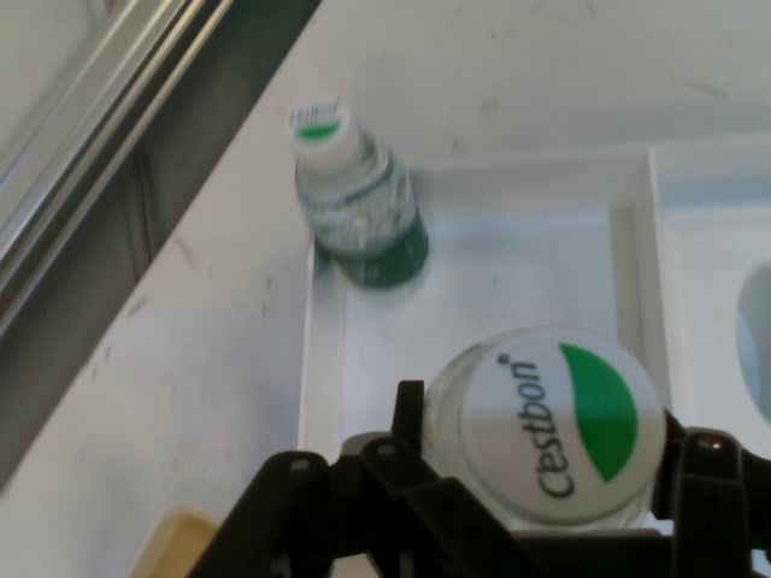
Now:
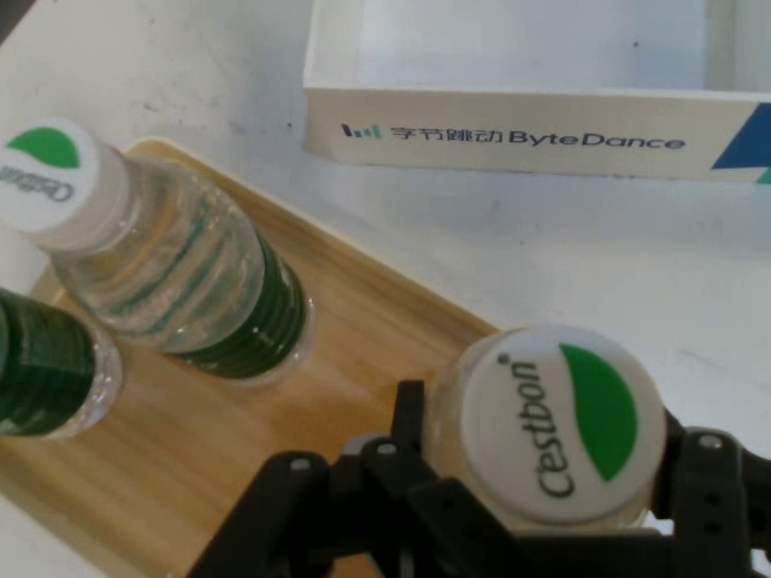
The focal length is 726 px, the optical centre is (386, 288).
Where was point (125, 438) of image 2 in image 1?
out of view
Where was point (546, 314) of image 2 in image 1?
out of view
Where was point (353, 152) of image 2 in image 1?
hidden
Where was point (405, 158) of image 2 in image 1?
hidden
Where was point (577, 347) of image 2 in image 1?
moved
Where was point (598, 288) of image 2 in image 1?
out of view
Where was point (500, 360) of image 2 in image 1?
moved
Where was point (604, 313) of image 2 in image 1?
out of view
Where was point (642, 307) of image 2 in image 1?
out of view
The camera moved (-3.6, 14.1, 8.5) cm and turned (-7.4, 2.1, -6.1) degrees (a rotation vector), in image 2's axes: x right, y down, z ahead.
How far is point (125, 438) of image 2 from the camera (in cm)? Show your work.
In image 1: out of view, so can't triangulate
Depth by eye ≈ 35.5 cm
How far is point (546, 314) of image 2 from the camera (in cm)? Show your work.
In image 1: out of view, so can't triangulate
Depth by eye ≈ 34.5 cm
